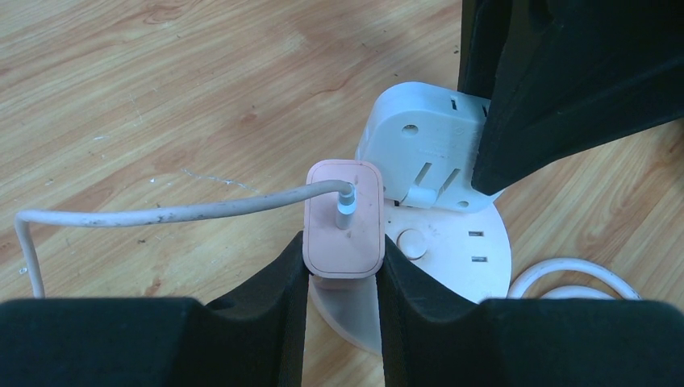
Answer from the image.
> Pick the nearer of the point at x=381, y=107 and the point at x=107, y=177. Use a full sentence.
In the comparison between the point at x=381, y=107 and the point at x=107, y=177, the closer to the camera is the point at x=381, y=107.
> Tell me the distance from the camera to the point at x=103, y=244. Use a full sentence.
The point at x=103, y=244 sits 6.8 in from the camera.
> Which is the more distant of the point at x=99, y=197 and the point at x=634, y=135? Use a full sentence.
From the camera's viewpoint, the farther of the point at x=99, y=197 and the point at x=634, y=135 is the point at x=634, y=135.
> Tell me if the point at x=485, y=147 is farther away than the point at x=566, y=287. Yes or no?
No.
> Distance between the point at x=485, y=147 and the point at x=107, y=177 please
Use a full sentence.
The actual distance between the point at x=485, y=147 and the point at x=107, y=177 is close to 7.4 in.
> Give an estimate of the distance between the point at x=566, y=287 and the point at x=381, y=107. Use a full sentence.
Between the point at x=566, y=287 and the point at x=381, y=107, the distance is 6.1 in.
